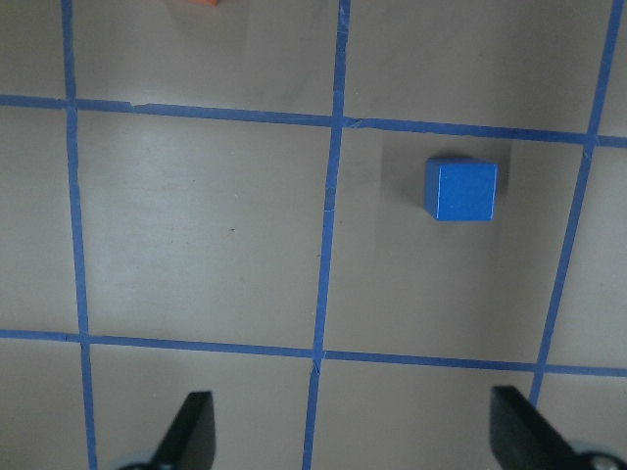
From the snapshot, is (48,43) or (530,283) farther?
(530,283)

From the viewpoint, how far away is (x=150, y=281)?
18.24 inches

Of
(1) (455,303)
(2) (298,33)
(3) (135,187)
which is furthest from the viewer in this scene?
(1) (455,303)

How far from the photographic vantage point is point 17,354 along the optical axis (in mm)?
485

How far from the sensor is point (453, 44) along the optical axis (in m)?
0.405

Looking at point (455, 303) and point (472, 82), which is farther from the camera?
point (455, 303)

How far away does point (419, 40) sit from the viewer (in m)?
0.404

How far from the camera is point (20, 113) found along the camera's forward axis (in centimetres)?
42.2

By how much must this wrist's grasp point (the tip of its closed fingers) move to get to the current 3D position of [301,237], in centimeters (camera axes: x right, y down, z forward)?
(-2.6, -5.5, 29.1)

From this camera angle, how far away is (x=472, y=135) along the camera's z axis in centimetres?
42.5

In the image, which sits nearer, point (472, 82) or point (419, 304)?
point (472, 82)

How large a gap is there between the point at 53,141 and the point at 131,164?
7.5 centimetres

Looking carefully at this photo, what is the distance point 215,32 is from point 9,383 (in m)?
0.430

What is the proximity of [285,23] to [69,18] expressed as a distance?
192 mm

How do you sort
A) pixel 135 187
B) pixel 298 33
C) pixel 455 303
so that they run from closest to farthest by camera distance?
pixel 298 33
pixel 135 187
pixel 455 303

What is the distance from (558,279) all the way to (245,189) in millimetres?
327

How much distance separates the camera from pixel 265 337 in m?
0.478

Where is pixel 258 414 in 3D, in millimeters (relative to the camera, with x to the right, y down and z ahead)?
(-63, 198, 501)

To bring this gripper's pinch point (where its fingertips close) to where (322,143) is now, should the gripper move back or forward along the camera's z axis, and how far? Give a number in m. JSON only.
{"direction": "forward", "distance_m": 0.267}

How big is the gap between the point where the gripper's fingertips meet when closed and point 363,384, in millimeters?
349

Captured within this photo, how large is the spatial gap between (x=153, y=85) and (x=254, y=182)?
0.126 metres

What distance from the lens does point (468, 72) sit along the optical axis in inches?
16.18

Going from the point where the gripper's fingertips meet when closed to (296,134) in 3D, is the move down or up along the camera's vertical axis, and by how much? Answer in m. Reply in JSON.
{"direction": "up", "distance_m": 0.151}

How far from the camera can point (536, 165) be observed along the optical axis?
43.1cm

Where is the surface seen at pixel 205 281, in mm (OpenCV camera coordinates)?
(-112, 47, 463)

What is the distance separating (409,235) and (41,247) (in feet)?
1.205

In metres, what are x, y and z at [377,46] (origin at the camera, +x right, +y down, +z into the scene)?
(0.055, -0.168, 0.406)
